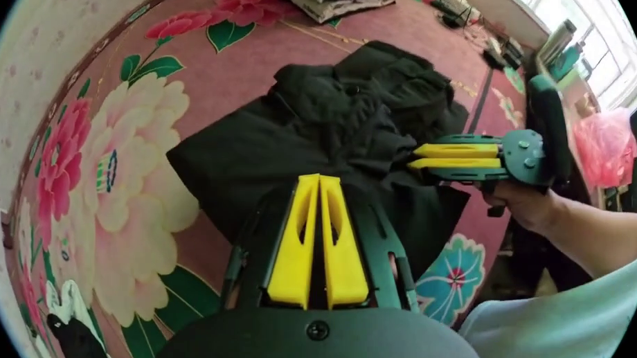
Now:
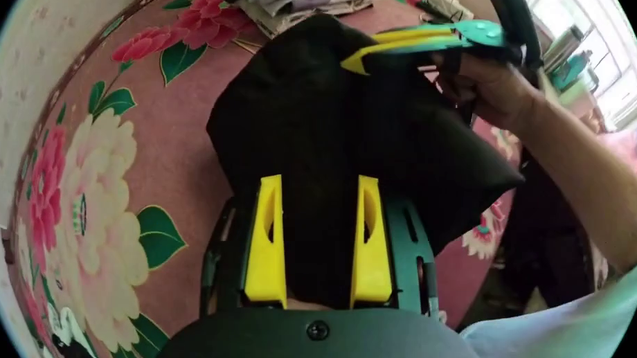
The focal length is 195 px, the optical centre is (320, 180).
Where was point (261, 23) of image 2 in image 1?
[308, 8]
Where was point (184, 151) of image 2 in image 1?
[247, 100]
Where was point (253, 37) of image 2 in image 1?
[299, 19]
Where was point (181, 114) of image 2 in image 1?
[240, 72]
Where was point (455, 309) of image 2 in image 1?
[495, 245]
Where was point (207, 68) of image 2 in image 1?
[260, 40]
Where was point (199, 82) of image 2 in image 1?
[254, 49]
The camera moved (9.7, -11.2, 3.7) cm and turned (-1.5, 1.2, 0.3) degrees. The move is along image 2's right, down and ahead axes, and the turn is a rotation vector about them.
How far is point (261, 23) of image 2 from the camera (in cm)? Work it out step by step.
Same point in image 1: (308, 8)
Lens distortion: too large to triangulate
Estimated depth ≈ 36.8 cm
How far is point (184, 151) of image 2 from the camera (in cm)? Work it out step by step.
Same point in image 1: (247, 100)
Lens distortion: too large to triangulate
Estimated depth ≈ 30.4 cm
